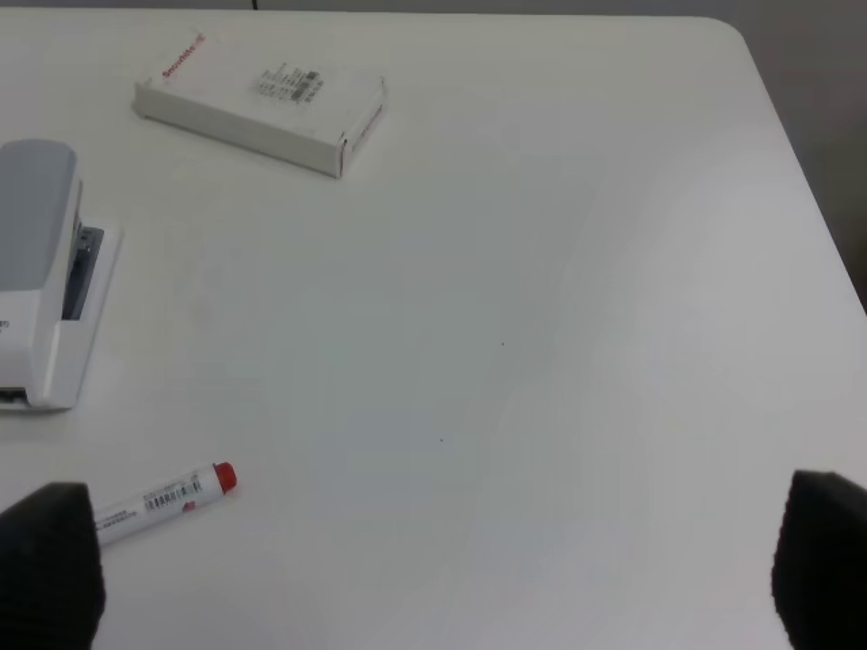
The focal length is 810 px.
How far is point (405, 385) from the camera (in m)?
0.443
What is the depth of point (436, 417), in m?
0.432
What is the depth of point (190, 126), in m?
0.550
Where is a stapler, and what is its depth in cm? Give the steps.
Location: (42, 291)
Endpoints: (60, 142), (60, 409)
Apparent size = 409 - 142 = 267 px
Real size ≈ 13.8 cm
Distance = focal length × real size / apparent size = 810 × 13.8 / 267 = 41.9 cm
